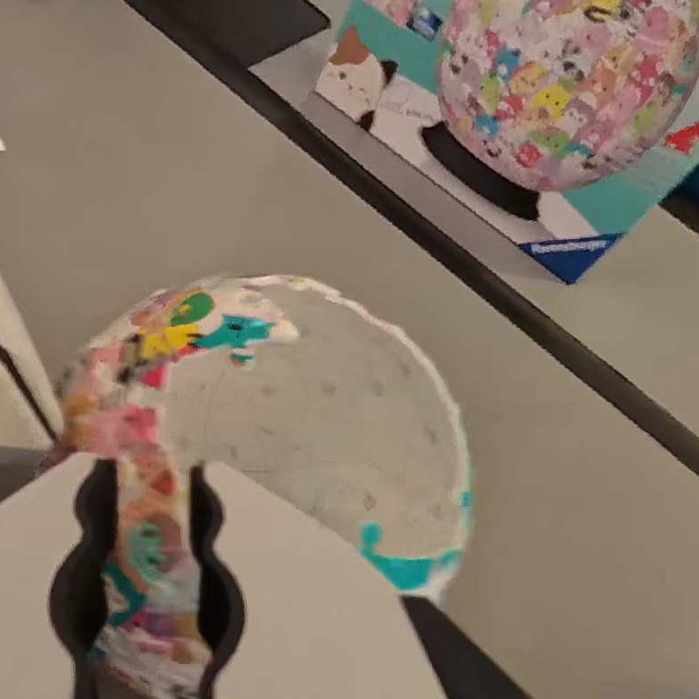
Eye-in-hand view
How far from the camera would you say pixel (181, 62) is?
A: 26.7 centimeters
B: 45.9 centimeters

B

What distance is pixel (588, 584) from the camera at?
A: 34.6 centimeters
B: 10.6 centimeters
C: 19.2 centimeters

A

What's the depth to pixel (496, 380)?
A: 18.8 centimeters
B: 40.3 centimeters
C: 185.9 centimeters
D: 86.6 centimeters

B

